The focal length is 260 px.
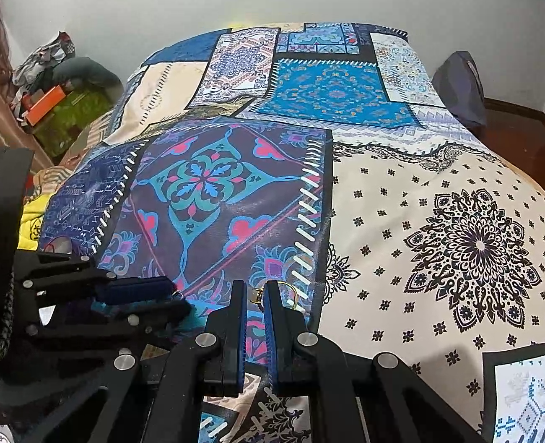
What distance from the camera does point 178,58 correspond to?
0.543 meters

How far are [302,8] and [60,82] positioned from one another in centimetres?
140.4

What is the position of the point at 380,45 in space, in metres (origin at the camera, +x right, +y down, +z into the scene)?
(0.260, -0.404, 0.458)

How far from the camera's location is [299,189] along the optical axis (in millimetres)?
190

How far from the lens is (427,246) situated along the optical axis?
0.449 feet

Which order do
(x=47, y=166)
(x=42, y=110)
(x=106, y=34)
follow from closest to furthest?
(x=42, y=110) → (x=106, y=34) → (x=47, y=166)

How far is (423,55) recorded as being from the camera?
0.995m

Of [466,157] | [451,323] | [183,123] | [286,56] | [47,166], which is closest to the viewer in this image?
[451,323]

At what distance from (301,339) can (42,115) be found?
1.718m

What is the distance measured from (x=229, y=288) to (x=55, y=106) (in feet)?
5.292

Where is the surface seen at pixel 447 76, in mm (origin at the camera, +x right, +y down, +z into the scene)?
(882, -704, 909)

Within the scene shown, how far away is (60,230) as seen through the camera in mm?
237

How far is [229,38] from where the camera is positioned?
0.565 m

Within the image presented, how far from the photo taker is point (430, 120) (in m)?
0.329

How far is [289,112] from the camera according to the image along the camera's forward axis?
14.12 inches

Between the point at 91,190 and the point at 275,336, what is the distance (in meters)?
0.295

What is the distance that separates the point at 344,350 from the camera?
125 millimetres

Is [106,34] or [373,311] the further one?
[106,34]

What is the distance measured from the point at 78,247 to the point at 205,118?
9.01 inches

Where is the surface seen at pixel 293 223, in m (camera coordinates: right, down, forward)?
(0.015, 0.001, 0.183)

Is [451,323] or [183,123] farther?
[183,123]

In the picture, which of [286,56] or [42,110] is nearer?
[286,56]

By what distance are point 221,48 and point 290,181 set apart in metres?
0.567
